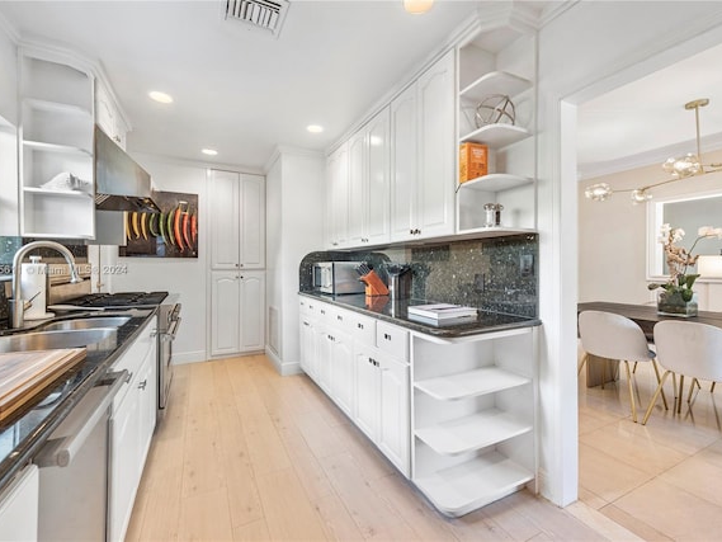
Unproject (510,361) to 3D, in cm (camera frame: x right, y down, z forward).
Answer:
(84, 51, 184)

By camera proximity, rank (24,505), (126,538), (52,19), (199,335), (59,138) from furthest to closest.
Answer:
(199,335)
(59,138)
(52,19)
(126,538)
(24,505)

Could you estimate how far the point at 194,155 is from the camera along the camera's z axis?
12.6 feet

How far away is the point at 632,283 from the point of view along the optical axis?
4.26 m

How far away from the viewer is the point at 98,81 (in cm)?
221

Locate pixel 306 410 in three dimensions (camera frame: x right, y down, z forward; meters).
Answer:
(-0.44, 1.15, 2.74)

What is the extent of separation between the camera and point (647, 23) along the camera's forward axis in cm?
129

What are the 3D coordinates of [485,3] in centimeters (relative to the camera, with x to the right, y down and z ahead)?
(61, -130, 160)

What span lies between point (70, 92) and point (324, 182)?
2.17 metres

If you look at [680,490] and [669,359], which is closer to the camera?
[680,490]

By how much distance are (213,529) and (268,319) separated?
113 inches

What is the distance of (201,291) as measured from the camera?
13.4 feet

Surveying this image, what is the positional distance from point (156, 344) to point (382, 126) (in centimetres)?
229

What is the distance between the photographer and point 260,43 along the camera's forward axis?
6.32 feet

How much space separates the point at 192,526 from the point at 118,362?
87cm

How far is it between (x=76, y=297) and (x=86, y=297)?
9 centimetres

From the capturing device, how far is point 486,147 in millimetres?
1855

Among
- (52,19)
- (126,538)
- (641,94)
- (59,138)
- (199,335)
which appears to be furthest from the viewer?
(199,335)

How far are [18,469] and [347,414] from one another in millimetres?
2045

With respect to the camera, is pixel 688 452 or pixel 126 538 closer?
pixel 126 538

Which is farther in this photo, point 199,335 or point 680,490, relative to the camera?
point 199,335

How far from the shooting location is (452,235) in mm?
1980

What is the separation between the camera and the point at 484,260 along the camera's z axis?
2125 millimetres
